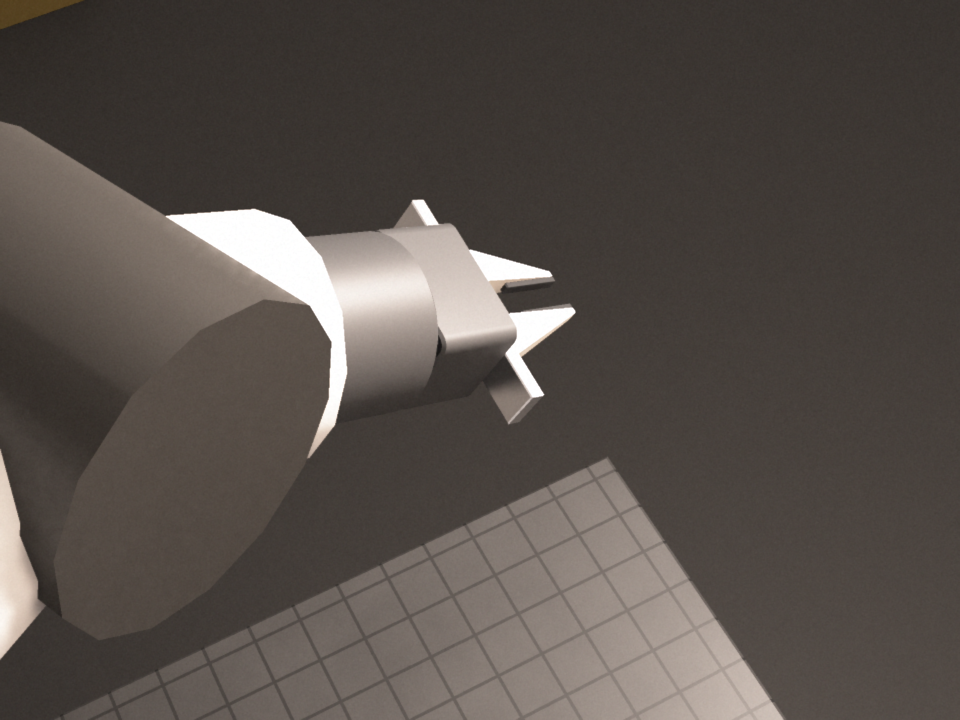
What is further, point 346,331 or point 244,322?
point 346,331

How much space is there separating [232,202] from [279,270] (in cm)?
151.3

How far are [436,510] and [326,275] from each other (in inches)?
47.96

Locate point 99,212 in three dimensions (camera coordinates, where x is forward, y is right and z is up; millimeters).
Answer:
(384, -98, 38)

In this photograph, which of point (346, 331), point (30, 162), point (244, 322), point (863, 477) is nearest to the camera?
point (244, 322)

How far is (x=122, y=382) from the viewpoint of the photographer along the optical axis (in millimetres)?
344

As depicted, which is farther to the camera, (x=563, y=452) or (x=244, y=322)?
(x=563, y=452)

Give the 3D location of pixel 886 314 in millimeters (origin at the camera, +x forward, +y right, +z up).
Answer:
(1773, 486, 54)

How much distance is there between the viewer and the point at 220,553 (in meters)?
0.419

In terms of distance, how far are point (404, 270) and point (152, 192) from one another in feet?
4.974

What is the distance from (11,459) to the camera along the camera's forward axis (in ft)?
1.150

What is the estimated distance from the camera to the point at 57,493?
345mm

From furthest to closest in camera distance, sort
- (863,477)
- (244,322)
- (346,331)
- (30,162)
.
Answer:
(863,477)
(346,331)
(30,162)
(244,322)

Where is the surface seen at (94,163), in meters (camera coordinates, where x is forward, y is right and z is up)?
(1.944, -0.505, 0.258)

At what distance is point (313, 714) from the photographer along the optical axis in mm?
755

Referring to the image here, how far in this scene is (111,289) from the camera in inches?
14.16

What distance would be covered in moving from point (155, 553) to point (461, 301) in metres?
0.142

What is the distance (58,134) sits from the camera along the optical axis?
1.976m

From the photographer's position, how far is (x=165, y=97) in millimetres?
2011

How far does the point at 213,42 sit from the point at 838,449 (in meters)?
1.030

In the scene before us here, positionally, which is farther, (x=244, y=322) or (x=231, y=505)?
(x=231, y=505)

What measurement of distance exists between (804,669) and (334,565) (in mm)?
504

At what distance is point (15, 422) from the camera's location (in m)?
0.349
